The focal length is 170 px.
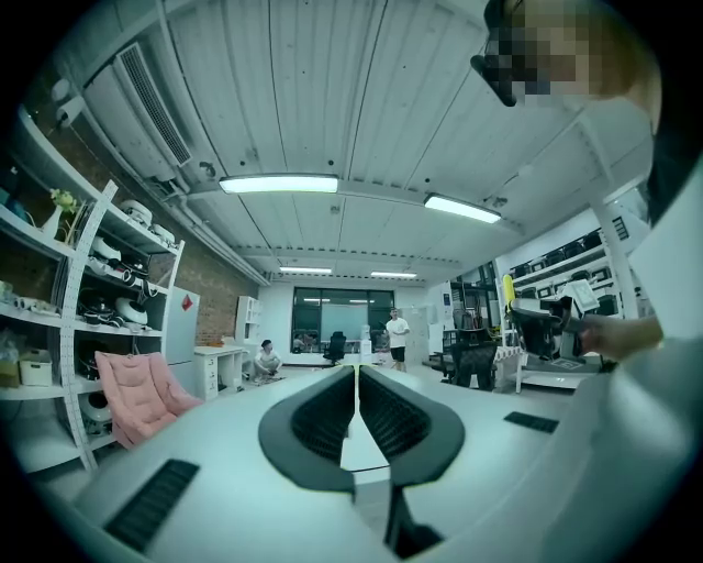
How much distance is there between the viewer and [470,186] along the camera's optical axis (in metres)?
1.77

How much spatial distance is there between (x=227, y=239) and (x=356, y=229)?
2785 millimetres

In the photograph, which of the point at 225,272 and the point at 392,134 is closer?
the point at 392,134

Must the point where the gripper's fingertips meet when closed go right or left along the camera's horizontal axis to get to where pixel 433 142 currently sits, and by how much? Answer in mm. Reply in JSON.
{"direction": "right", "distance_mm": 781}

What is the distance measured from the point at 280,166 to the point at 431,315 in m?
5.55

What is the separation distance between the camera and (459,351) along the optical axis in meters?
1.68

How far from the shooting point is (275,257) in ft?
11.71

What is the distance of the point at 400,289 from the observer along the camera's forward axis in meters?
5.41

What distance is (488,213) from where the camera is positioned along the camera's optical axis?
1.76m

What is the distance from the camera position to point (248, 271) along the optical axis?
12.443 ft

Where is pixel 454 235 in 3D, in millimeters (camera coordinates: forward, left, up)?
(2974, -1969, 956)

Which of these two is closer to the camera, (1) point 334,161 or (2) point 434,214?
(1) point 334,161

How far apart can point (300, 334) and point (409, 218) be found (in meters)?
4.25

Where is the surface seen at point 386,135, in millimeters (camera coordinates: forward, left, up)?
(1296, -299, 1445)

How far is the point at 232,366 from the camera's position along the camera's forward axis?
2.52m

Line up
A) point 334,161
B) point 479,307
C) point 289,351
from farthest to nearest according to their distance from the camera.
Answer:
point 479,307 > point 289,351 > point 334,161

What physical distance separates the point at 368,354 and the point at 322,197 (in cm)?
430.0

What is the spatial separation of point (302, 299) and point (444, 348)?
193.32 inches

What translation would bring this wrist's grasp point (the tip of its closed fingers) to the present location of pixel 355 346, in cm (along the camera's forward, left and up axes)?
(486.6, 1.0, -191.0)

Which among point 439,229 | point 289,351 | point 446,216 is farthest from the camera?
point 289,351

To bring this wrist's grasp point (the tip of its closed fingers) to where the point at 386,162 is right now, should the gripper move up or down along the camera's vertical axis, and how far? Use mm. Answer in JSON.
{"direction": "up", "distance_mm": 1410}

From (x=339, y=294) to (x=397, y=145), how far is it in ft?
14.37

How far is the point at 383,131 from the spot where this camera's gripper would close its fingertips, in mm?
1915

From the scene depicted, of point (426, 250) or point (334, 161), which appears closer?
point (334, 161)

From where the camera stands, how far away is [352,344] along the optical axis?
4983 mm

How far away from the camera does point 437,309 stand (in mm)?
5400

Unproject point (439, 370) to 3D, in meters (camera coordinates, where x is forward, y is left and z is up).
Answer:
(2.721, -1.580, -1.617)
